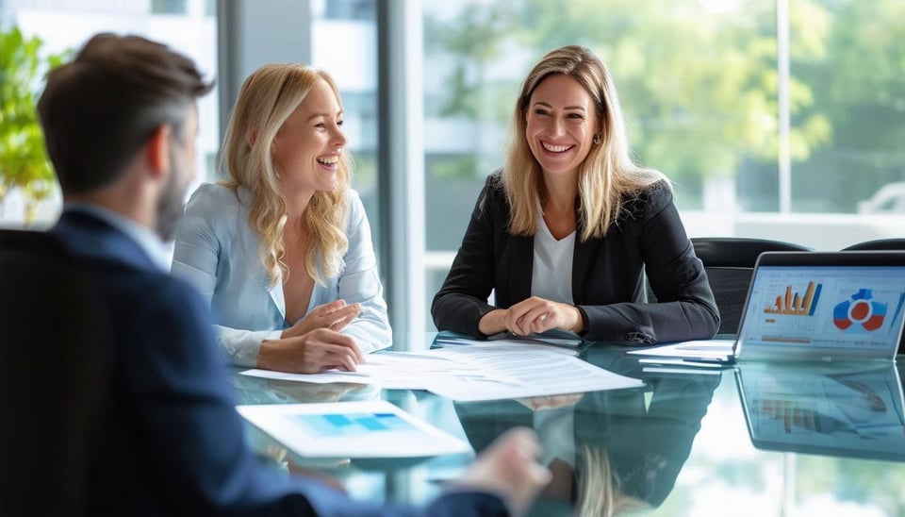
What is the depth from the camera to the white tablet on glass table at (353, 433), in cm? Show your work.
Opposite edges: (237, 407), (469, 449)
Physical size parallel to the image plane ≈ 29.4 cm
Size in the image = √((469 - 237)² + (449 - 407)²) = 236 px
Focal length ≈ 1930 px
Distance = focal length · physical size / size in the image = 1930 · 29.4 / 236 = 240.4 cm
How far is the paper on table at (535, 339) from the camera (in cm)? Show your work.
Opposite edges: (435, 336), (583, 342)
Physical size parallel to the image plane ≈ 23.8 cm
Size in the image = √((583 - 435)² + (342 - 336)²) = 148 px
Distance = focal length · physical size / size in the image = 1930 · 23.8 / 148 = 310.4 cm
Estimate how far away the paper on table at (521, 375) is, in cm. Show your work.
Opposite edges: (426, 389), (628, 377)
Physical size parallel to the image plane ≈ 28.4 cm
Size in the image = √((628 - 426)² + (389 - 377)²) = 202 px
Distance = focal length · physical size / size in the image = 1930 · 28.4 / 202 = 271.3 cm
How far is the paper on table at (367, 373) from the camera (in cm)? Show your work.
Opposite edges: (242, 371), (481, 371)
Physical size parallel to the image plane ≈ 34.3 cm
Size in the image = 481 - 242 = 239 px
Distance = focal length · physical size / size in the image = 1930 · 34.3 / 239 = 277.0 cm
